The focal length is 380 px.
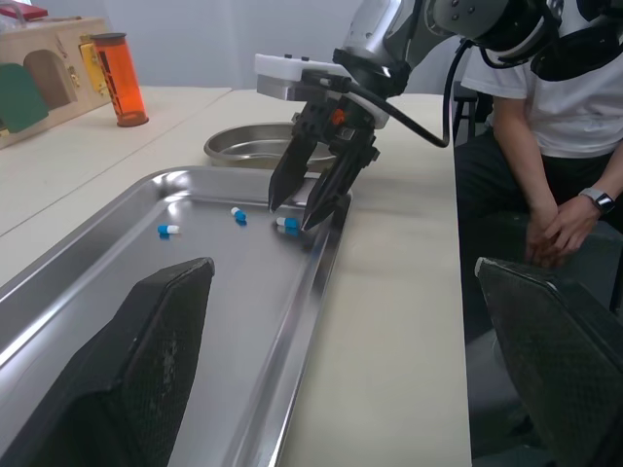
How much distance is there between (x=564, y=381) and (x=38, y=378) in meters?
0.259

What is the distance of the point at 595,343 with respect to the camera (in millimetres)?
62

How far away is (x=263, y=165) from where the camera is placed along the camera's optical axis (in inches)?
15.85

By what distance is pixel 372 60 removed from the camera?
0.952 feet

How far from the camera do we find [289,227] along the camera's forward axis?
32.8cm

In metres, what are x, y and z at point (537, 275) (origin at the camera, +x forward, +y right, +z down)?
(0.080, 0.047, 0.009)

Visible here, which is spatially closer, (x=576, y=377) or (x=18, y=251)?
(x=576, y=377)

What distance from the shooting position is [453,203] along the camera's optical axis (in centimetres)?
36.1

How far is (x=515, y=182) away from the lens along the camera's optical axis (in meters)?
0.907

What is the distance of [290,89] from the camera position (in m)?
0.253

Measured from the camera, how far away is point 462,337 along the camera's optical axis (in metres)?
0.234

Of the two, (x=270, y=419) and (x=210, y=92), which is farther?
(x=210, y=92)

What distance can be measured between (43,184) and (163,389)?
1.513ft

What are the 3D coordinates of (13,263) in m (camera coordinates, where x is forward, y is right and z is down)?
(0.306, -0.243, 0.024)

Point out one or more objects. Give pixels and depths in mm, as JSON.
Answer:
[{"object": "person", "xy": [554, 118], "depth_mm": 855}]

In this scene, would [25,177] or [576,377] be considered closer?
[576,377]

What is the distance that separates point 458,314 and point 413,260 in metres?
0.059

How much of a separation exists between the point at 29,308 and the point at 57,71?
0.480 m
